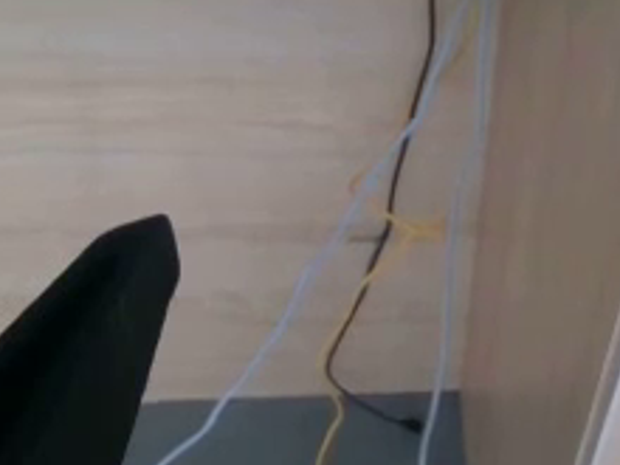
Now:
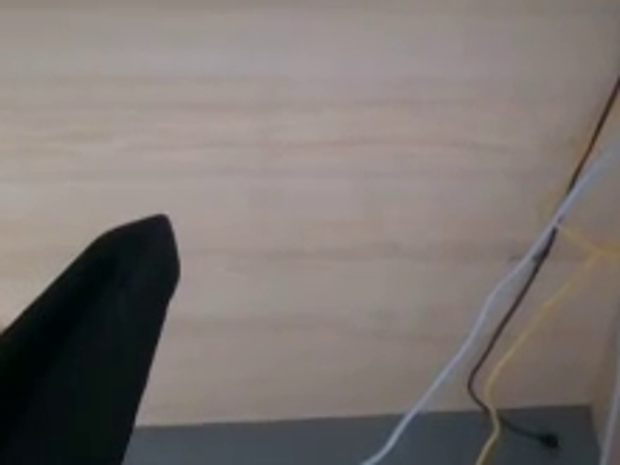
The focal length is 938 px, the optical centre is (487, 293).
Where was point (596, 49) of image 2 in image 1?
[401, 25]
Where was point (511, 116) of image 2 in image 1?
[327, 94]
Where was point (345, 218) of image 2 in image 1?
[175, 195]
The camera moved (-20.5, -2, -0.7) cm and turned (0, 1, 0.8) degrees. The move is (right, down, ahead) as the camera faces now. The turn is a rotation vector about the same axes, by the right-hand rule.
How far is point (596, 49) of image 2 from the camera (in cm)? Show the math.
Match in image 1: (401, 25)
Lens distortion: small
Corrected for the turn = (401, 25) rotated by (0, -1, -0.8) degrees = (381, 26)
Shift in x = 381 − 596 = -215 px
Pixels from centre = 381 − 487 = -106 px
Depth = (focal length × move right − pixels from centre × move ahead) ÷ shift = (938 × (-20.5) − (-106) × (-0.7)) ÷ (-215) = (-19229 − 74.2) ÷ (-215) = -19303.2 ÷ (-215) = 89.8 cm
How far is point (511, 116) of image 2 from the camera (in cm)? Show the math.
Match in image 1: (327, 94)
Lens distortion: small
Corrected for the turn = (327, 94) rotated by (0, -1, -0.8) degrees = (307, 96)
Shift in x = 307 − 511 = -204 px
Pixels from centre = 307 − 487 = -180 px
Depth = (focal length × move right − pixels from centre × move ahead) ÷ shift = (938 × (-20.5) − (-180) × (-0.7)) ÷ (-204) = (-19229 − 126) ÷ (-204) = -19355 ÷ (-204) = 94.9 cm
